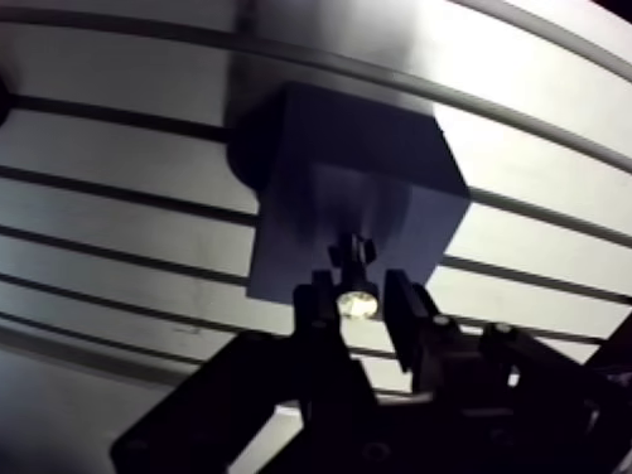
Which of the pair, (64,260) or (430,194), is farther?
(64,260)

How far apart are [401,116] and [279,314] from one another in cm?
16.5

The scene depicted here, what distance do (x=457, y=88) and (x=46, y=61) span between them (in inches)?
8.05

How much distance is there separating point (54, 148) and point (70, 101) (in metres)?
0.03

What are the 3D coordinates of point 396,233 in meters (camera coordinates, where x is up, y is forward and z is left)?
(0.001, 0.187, -0.031)

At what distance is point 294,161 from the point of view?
0.17m

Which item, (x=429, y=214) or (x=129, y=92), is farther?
(x=129, y=92)

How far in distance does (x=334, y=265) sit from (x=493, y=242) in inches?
5.38

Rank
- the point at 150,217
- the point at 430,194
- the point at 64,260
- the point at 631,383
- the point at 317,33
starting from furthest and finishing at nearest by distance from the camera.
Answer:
the point at 631,383
the point at 64,260
the point at 150,217
the point at 317,33
the point at 430,194

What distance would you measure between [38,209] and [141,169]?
0.08 meters

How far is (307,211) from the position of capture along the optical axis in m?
0.18

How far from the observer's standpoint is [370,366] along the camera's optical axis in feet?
1.20

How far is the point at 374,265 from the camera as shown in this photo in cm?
19.8

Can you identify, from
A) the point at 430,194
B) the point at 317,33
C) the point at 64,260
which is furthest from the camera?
the point at 64,260

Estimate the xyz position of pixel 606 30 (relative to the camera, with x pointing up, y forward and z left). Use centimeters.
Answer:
(10.2, 19.4, -14.7)

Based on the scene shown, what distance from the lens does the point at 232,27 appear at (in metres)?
0.20

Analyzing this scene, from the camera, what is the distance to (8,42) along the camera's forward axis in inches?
7.68

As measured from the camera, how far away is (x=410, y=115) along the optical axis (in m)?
0.22

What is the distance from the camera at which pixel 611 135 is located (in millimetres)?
232

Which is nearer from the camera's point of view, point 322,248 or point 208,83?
point 322,248

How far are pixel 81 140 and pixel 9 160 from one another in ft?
0.18

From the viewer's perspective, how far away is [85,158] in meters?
0.24

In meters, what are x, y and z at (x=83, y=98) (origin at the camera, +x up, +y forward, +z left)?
(0.072, 0.220, 0.117)
